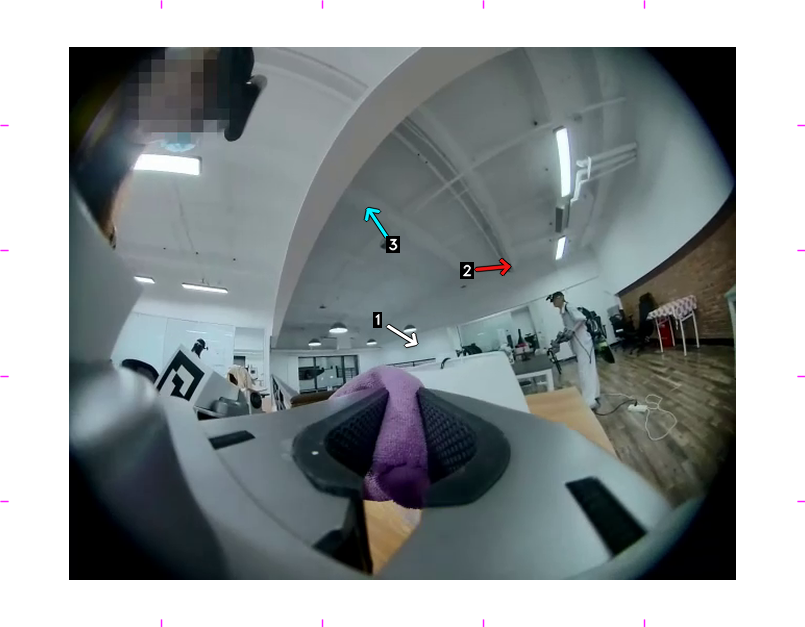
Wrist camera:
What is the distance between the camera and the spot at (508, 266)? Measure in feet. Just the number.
15.5
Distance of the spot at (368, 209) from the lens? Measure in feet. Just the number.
8.2
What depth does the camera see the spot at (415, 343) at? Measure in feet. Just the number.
21.2
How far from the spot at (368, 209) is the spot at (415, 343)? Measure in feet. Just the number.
17.0
